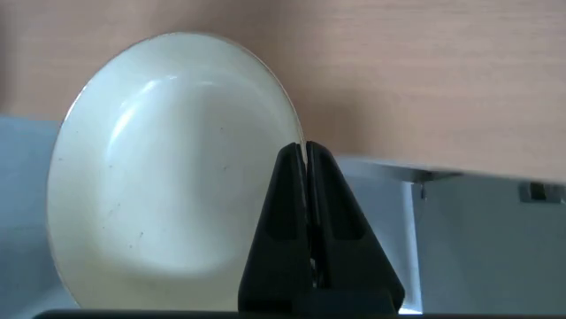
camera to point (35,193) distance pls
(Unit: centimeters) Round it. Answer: Approximately 61 centimetres.
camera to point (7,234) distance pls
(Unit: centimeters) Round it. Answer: Approximately 58 centimetres.
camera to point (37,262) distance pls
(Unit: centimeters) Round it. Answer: Approximately 64 centimetres.
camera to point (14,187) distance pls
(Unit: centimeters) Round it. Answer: Approximately 58 centimetres.
